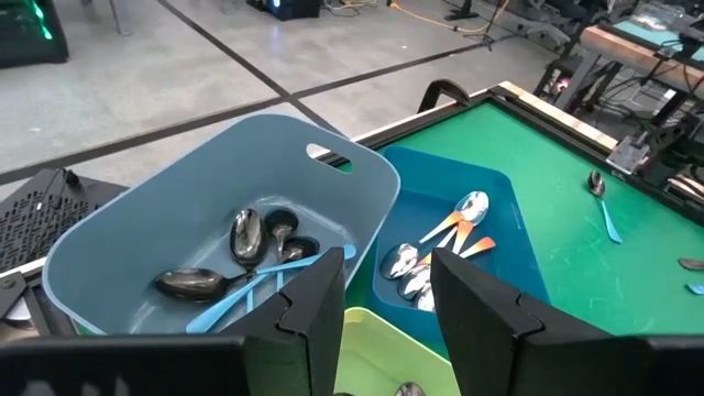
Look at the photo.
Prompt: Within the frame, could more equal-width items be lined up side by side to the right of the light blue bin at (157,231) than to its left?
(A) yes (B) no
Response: A

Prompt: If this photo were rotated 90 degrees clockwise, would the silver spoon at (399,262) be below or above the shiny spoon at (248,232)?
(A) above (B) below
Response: B

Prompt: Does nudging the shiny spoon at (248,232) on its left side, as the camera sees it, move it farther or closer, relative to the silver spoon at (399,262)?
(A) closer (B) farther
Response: A

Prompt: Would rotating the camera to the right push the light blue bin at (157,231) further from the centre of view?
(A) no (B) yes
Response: B

